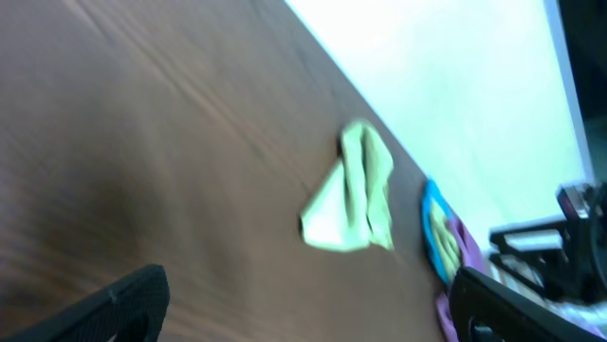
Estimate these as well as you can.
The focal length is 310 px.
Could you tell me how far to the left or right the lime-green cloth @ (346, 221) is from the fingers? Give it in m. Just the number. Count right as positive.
0.057
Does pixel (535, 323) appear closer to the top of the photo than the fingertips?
no
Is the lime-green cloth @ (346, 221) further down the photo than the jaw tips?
no
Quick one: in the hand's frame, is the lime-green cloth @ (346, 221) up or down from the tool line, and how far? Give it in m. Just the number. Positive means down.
0.176
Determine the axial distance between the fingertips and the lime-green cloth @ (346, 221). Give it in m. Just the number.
0.279
